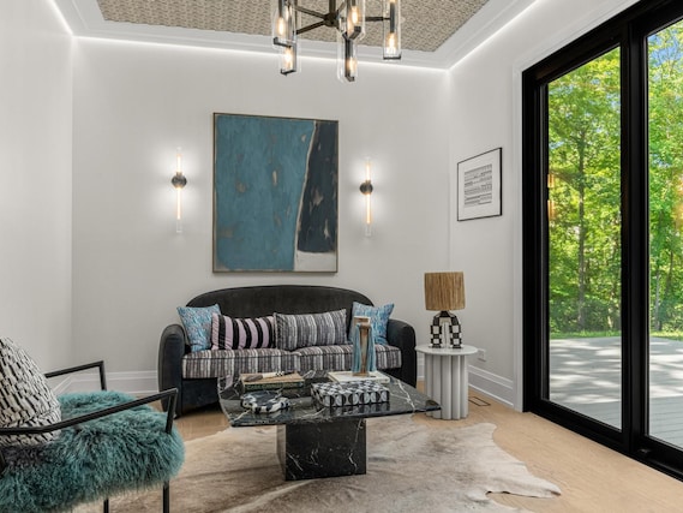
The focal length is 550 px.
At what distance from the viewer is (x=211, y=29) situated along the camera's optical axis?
4.55 metres

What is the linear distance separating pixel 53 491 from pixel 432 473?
175 centimetres

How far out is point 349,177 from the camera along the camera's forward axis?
5.06 meters

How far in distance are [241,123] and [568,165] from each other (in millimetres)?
2707

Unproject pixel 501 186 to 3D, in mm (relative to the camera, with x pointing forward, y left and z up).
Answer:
(4325, -1264, 551)

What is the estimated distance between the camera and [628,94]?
3.10 meters

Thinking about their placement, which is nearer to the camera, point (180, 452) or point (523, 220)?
point (180, 452)

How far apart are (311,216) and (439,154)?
1.41m

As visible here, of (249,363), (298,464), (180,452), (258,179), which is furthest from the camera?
(258,179)

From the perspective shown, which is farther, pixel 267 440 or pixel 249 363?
pixel 249 363

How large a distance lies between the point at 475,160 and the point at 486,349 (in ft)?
5.27

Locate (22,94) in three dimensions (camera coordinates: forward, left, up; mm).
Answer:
(3278, 1860, 945)

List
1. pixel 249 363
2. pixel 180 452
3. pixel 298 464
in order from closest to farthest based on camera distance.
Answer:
pixel 180 452, pixel 298 464, pixel 249 363

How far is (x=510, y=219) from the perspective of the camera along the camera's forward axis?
418cm

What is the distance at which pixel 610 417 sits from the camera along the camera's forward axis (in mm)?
3303

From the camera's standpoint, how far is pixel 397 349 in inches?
168

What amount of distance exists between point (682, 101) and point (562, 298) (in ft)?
4.81

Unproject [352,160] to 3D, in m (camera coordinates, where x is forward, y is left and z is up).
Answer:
(5.07, -0.10, 0.88)

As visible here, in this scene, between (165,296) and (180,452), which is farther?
(165,296)

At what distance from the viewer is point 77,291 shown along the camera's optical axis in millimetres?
4539

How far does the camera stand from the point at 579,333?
359 centimetres

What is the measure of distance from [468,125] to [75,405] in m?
3.85

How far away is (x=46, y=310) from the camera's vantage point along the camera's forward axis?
3786 mm
